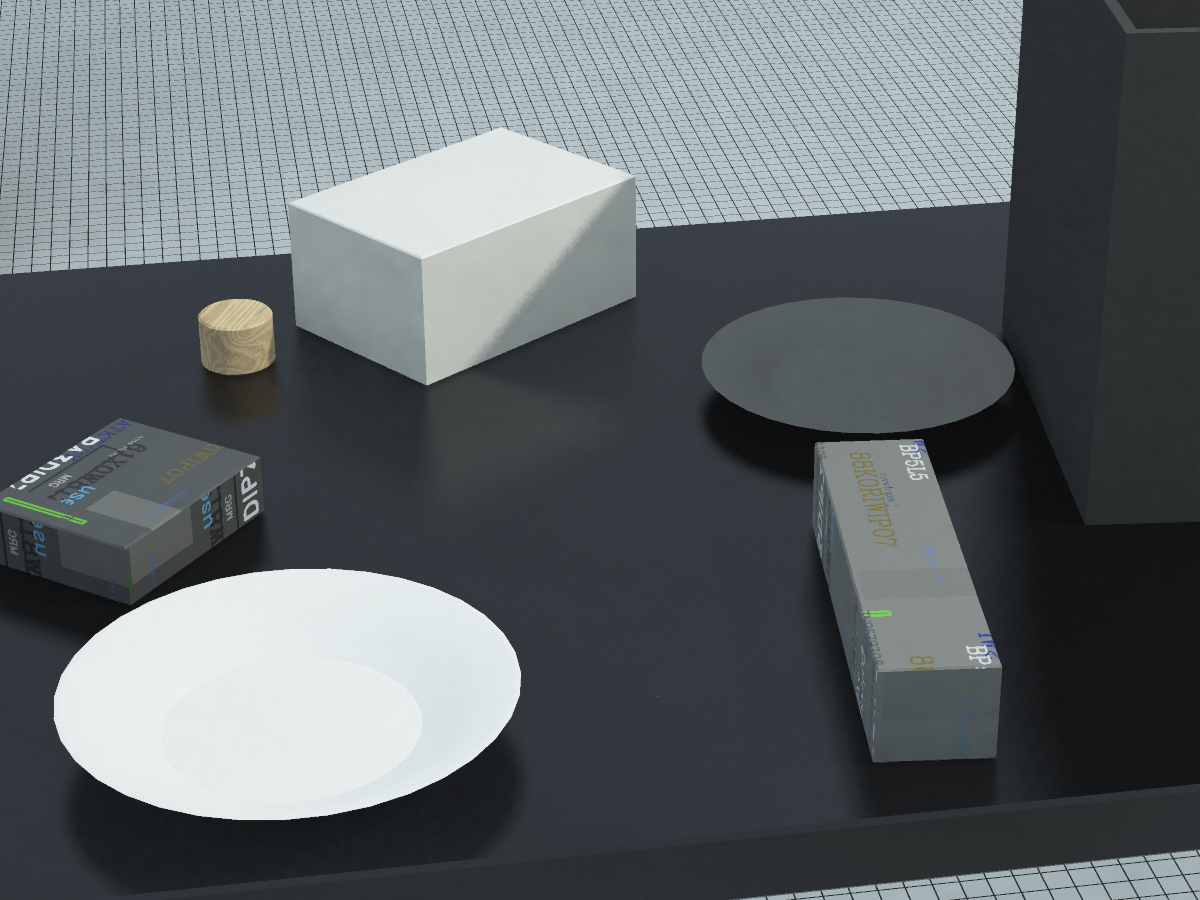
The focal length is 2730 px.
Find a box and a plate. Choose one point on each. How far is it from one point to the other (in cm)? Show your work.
Box: at (463, 253), depth ≈ 128.2 cm
Plate: at (858, 365), depth ≈ 130.1 cm
Offset across the image ≈ 19.4 cm
Depth offset = 130.1 - 128.2 = 1.9 cm
Straight-line distance = sqrt(offset across the image^2 + depth offset^2) = sqrt(19.4^2 + 1.9^2) = 19.5 cm
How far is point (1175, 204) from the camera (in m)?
1.102
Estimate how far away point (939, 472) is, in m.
1.213
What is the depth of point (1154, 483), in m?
1.161
